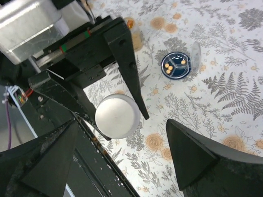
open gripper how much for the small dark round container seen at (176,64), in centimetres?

about 7.2 centimetres

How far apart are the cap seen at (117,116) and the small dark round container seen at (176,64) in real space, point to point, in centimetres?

about 32.6 centimetres

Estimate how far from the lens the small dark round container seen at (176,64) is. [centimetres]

about 44.6 centimetres

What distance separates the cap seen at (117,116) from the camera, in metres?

about 0.171 metres

